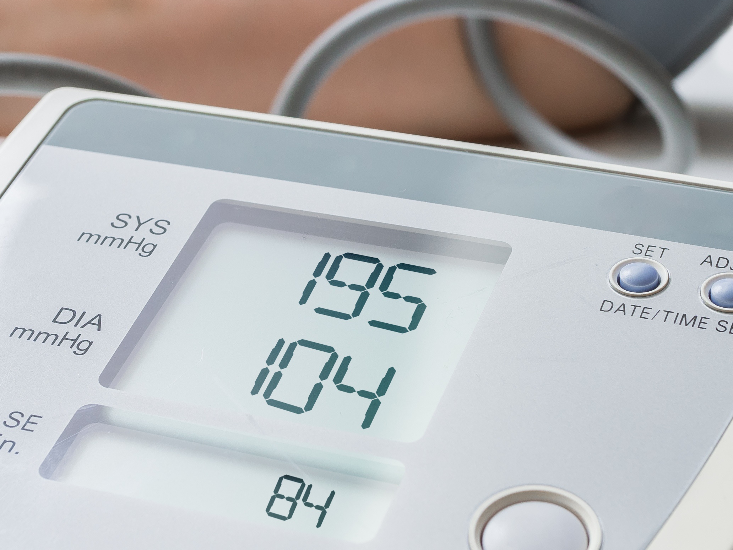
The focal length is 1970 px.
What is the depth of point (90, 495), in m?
0.245
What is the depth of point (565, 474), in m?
0.240
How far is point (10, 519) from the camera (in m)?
0.243
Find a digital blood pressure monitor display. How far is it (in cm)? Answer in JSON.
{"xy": [315, 381], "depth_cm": 25.8}
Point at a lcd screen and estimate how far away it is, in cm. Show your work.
Pixel: (310, 322)
Opposite edges: (125, 343), (484, 304)
Apparent span = √((484 − 125)² + (343 − 304)²) = 361 px
Real span ≈ 4.9 cm
Distance = focal length × real span / apparent span = 1970 × 4.9 / 361 = 26.7 cm
